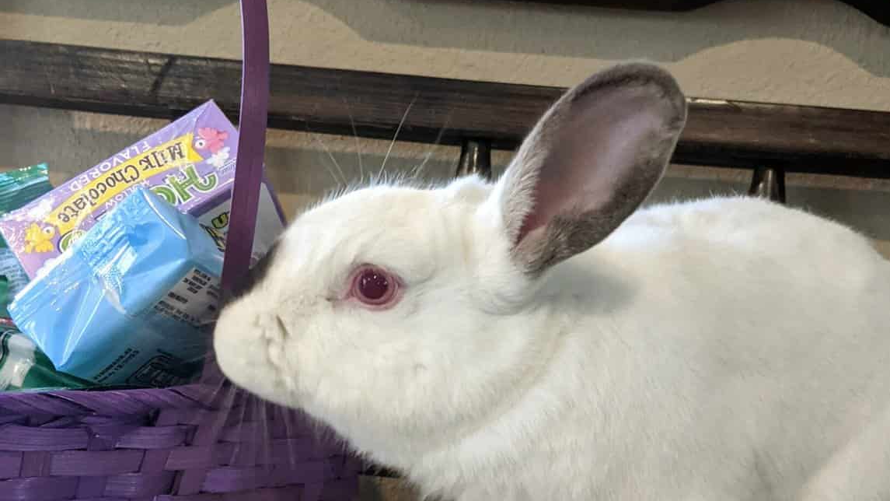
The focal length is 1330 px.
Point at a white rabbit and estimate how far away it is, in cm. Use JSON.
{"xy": [624, 378], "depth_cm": 60.4}
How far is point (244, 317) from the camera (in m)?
0.582
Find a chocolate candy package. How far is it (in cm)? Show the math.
Location: (127, 296)
Opposite edges: (47, 355), (211, 238)
Apparent span = sqrt((211 - 47)**2 + (355 - 238)**2) = 201 px
Real span ~ 8.9 cm
Depth = focal length * real span / apparent span = 1330 * 8.9 / 201 = 58.9 cm
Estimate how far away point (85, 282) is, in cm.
57.7
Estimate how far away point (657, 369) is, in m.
0.610
